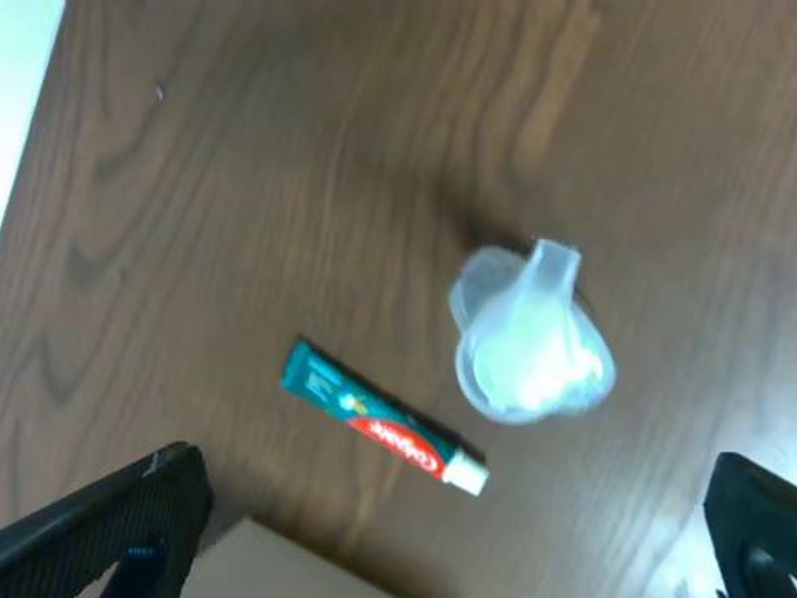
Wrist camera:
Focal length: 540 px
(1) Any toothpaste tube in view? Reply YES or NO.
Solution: YES.
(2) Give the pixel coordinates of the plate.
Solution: No plate visible.
